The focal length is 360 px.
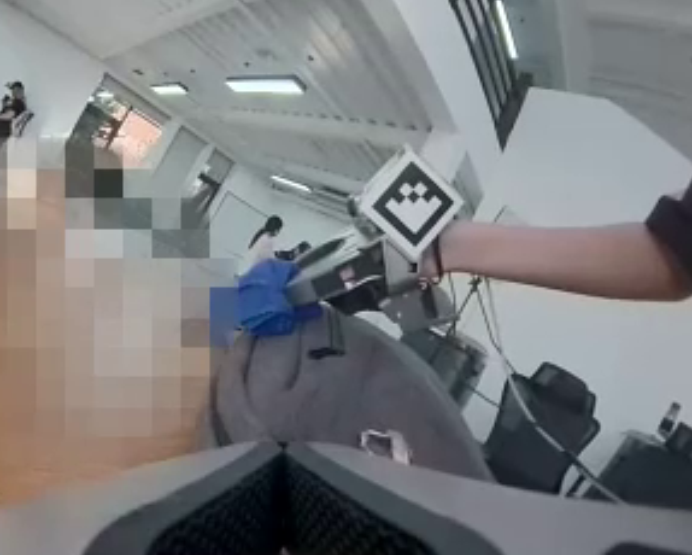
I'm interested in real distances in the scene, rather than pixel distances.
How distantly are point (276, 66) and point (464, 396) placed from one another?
10.743 feet

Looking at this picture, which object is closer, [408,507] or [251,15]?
[408,507]

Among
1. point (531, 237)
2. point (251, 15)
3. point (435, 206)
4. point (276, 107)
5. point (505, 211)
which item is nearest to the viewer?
point (435, 206)

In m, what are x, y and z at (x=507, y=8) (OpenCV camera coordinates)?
(1.946, -2.989, 3.487)

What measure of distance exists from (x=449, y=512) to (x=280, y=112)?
15.289ft

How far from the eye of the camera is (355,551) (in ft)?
0.23

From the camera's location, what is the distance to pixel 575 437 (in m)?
1.83

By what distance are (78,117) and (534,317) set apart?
247.12 inches

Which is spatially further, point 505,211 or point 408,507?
point 505,211

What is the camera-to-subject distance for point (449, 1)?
2160mm

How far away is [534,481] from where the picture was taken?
5.771 ft

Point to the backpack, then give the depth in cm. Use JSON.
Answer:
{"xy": [336, 389], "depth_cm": 27.1}

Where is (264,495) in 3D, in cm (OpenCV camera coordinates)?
(-2.1, 6.0, 9.0)

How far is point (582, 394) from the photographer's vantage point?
6.114 ft

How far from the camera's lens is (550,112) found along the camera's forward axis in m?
3.21

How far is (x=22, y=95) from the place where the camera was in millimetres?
3540

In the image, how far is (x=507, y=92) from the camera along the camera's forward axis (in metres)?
3.49

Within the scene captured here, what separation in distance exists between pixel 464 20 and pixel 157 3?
2.79 meters
